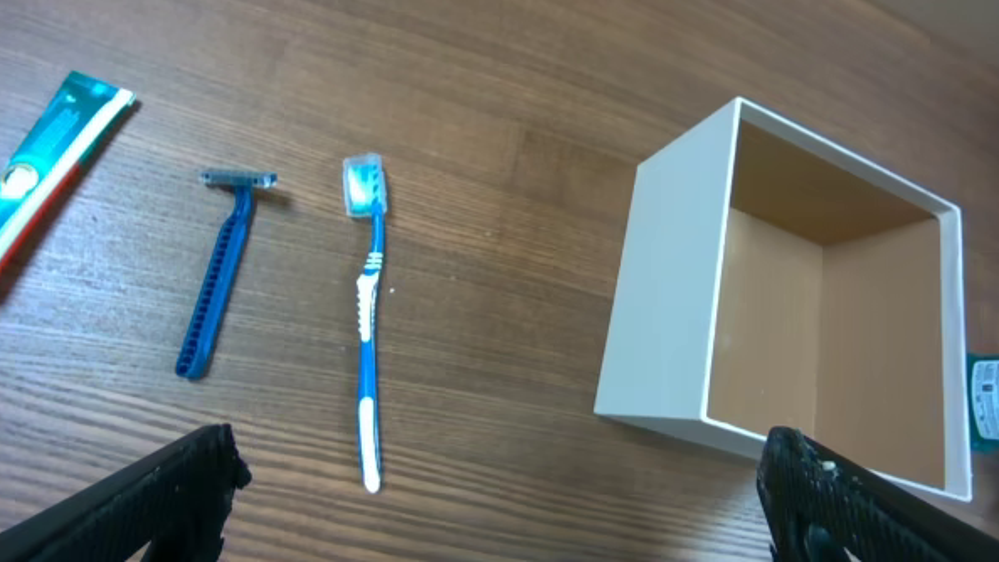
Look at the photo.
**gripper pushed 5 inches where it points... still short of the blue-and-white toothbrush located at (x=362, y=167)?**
Yes.

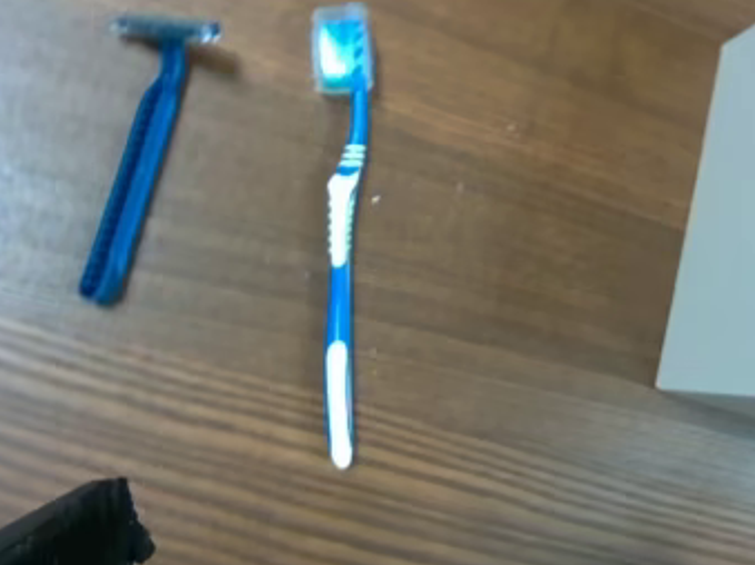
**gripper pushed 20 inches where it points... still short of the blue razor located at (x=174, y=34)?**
No.

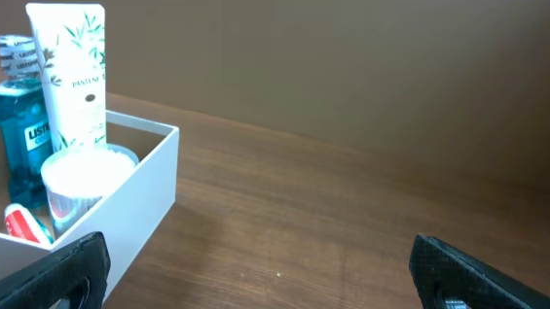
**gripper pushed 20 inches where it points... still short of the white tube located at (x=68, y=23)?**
No.

